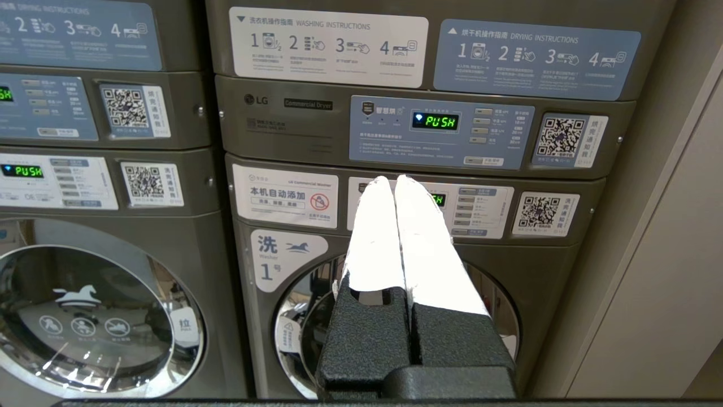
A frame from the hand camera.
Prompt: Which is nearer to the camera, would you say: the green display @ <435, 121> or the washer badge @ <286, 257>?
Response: The green display

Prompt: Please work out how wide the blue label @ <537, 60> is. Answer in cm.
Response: 9.6 centimetres

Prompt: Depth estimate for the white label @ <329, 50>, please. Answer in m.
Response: 0.530 metres

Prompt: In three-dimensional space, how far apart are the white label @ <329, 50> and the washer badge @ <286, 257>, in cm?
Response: 38.3 centimetres

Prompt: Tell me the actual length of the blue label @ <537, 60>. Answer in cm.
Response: 28.5 centimetres

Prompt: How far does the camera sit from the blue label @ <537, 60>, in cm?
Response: 52.4 centimetres

